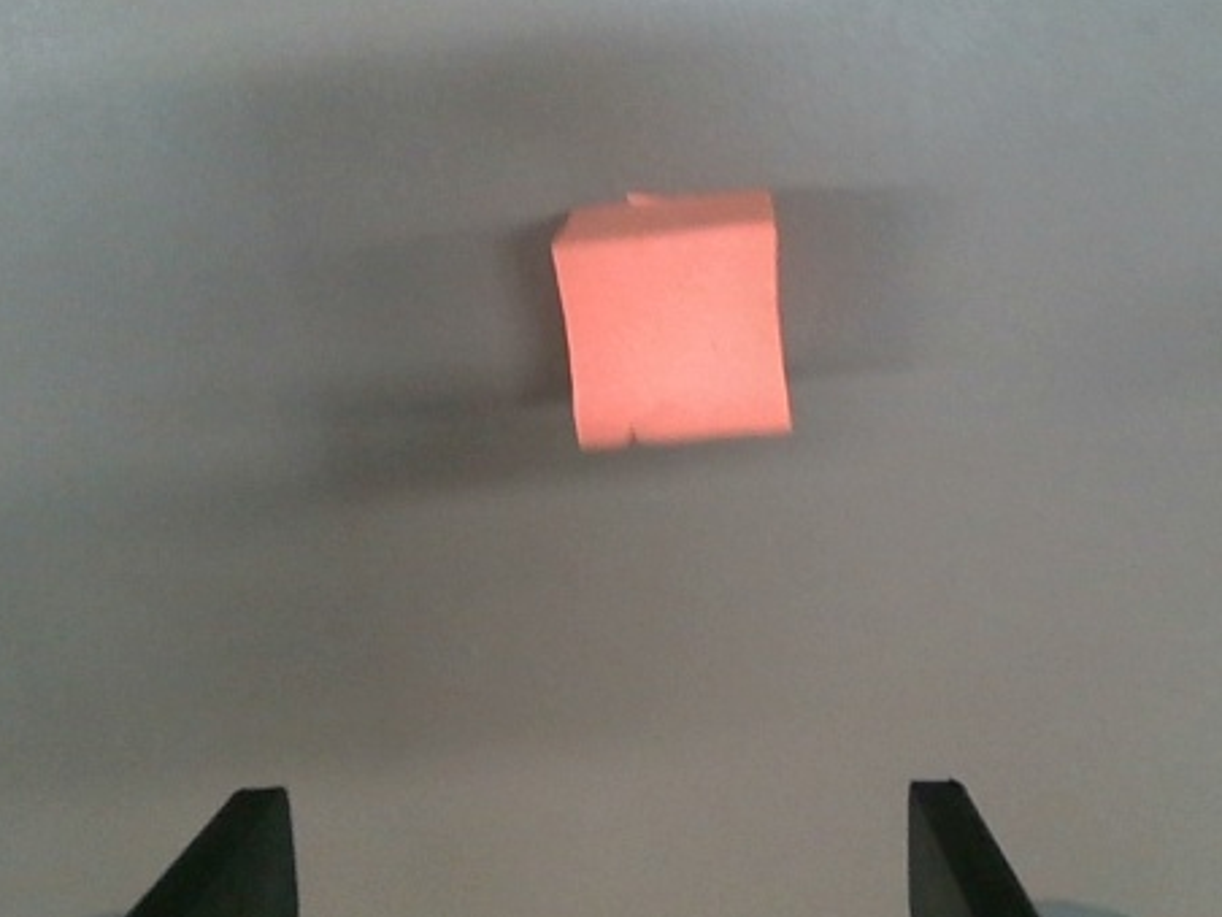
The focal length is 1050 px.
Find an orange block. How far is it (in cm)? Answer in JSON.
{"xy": [669, 279], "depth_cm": 29.6}
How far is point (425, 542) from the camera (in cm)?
38.0
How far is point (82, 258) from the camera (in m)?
0.346
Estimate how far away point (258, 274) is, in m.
0.348
